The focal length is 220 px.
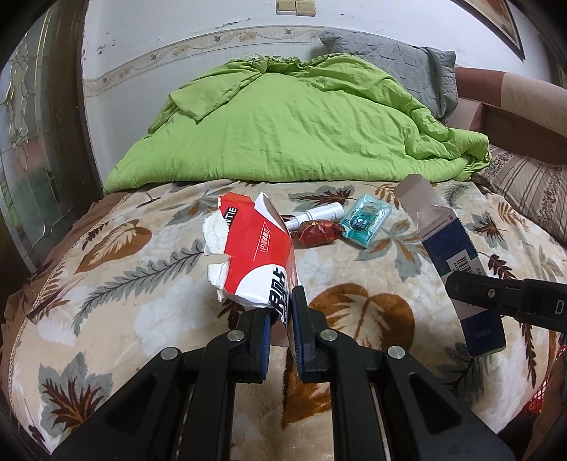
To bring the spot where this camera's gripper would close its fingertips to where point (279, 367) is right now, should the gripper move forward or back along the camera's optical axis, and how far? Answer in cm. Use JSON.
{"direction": "forward", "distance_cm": 2.3}

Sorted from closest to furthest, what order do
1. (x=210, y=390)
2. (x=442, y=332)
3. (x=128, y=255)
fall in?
1. (x=210, y=390)
2. (x=442, y=332)
3. (x=128, y=255)

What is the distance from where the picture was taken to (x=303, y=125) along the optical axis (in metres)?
0.552

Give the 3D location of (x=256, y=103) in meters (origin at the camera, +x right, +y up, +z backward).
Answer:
(-0.075, 0.373, -0.530)

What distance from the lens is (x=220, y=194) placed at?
45.2 cm

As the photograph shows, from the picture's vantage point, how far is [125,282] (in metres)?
0.237

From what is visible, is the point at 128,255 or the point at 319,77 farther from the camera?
the point at 319,77

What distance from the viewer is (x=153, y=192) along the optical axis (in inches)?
19.15

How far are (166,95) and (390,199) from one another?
37.90 inches

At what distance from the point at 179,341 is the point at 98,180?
41.57 inches

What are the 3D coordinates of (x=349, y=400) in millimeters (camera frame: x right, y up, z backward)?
(19, -47, -47)

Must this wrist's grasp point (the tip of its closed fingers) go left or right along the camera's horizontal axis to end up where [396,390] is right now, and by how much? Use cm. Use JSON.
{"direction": "right", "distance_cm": 3.5}

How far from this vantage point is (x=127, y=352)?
0.496ft

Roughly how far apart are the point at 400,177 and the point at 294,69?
1.955 ft

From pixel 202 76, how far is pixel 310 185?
1.866 feet

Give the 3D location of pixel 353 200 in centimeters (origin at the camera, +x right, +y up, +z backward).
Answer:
(14.4, 7.2, -42.1)

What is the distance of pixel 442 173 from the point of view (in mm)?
509

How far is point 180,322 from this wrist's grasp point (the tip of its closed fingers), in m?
0.129

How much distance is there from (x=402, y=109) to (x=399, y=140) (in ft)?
0.521

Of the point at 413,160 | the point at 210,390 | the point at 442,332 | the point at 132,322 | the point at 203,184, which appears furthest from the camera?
the point at 413,160

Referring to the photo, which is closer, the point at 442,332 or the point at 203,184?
the point at 442,332

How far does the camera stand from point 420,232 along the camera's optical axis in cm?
13.3

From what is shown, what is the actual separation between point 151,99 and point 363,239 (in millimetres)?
1025

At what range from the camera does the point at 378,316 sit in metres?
0.192

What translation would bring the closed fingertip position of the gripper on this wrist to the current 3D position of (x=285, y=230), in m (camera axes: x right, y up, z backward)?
(0.002, 0.039, -0.015)

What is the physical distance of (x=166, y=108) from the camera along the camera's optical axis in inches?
22.71

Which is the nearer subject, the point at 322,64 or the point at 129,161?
the point at 129,161
